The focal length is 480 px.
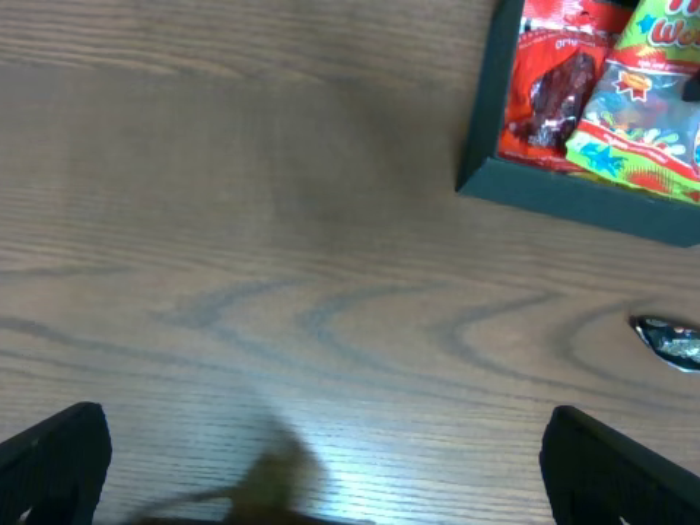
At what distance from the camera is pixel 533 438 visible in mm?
388

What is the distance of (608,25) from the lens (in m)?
0.40

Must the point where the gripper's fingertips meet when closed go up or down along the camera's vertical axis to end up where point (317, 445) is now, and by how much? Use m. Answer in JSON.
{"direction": "down", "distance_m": 0.111}

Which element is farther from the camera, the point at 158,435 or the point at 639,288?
the point at 639,288

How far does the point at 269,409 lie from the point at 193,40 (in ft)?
1.10

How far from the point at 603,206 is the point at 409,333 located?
0.589ft

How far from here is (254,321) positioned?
1.269 ft

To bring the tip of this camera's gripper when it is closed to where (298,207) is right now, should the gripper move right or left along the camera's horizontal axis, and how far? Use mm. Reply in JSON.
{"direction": "left", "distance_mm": 38}

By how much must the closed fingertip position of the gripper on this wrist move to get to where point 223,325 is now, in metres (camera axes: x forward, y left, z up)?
(0.289, 0.097, -0.018)

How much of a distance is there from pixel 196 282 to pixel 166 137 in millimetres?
132

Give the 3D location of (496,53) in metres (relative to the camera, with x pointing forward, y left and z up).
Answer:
(0.401, -0.121, 0.174)

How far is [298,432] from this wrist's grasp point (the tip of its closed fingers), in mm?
300

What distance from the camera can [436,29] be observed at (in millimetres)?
444

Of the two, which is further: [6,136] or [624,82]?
[6,136]

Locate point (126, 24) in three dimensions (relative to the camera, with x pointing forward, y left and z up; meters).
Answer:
(0.424, 0.208, 0.221)

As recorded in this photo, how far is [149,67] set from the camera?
418 millimetres

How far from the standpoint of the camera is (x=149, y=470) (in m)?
0.36

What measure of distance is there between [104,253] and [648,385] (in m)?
0.47

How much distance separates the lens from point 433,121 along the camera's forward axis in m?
0.43

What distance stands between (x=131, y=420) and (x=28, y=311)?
12.6cm

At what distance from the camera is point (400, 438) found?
14.97 inches

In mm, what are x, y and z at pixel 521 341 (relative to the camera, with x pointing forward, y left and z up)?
(400, -141, -66)

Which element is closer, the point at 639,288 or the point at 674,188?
the point at 674,188

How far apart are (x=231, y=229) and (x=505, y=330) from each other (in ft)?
0.80

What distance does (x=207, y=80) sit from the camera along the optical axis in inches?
16.53
